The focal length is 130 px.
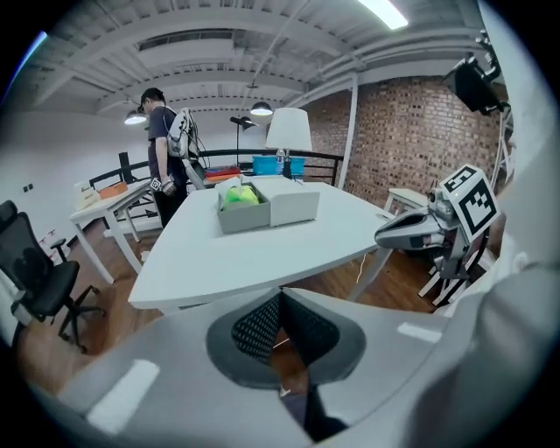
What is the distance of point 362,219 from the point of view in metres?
0.401

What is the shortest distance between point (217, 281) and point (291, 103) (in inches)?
192.87

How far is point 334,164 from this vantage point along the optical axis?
2333 mm

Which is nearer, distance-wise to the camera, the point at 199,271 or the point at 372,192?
the point at 199,271

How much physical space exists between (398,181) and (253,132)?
18.259ft

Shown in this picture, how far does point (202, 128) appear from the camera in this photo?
3949 millimetres

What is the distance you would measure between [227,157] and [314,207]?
15.042ft

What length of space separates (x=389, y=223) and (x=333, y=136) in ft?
9.884

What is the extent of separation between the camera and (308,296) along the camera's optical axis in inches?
3.68

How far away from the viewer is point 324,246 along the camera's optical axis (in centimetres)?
27.5

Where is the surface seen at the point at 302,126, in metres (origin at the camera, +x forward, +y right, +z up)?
(0.467, 0.091, 0.399)

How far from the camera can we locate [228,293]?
0.175 metres

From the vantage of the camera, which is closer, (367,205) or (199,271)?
(199,271)

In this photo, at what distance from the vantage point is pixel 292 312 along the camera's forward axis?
0.089 m

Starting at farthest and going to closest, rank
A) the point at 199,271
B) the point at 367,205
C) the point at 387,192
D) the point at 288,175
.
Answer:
1. the point at 387,192
2. the point at 288,175
3. the point at 367,205
4. the point at 199,271

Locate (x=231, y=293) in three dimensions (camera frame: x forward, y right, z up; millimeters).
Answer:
(177, -72, -104)

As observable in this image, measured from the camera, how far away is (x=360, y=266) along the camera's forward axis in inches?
46.97

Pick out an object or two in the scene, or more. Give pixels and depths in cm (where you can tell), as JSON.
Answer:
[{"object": "tissue", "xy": [240, 194], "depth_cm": 32.4}, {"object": "container", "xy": [241, 213], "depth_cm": 28.5}, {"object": "standing person", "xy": [163, 148]}]
